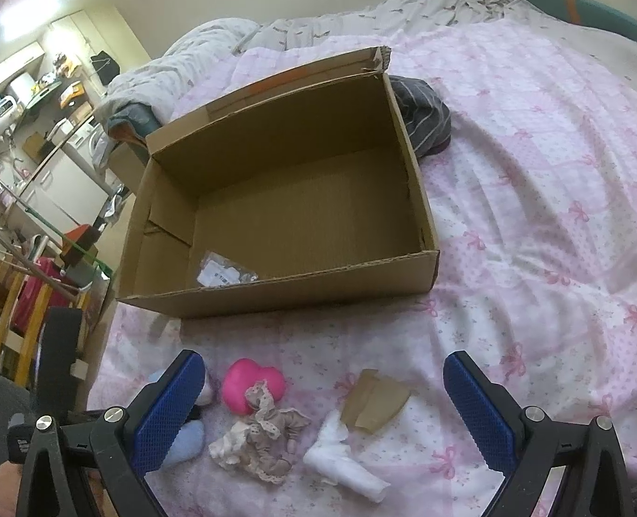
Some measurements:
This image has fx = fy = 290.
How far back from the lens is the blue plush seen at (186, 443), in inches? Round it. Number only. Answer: 7
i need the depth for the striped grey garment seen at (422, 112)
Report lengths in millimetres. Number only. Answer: 287
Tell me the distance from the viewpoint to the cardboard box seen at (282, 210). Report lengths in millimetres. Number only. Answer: 322
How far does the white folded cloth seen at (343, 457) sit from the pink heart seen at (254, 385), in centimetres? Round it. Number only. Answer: 9
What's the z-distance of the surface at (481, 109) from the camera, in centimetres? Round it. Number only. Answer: 32
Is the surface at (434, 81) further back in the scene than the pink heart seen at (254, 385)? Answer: yes
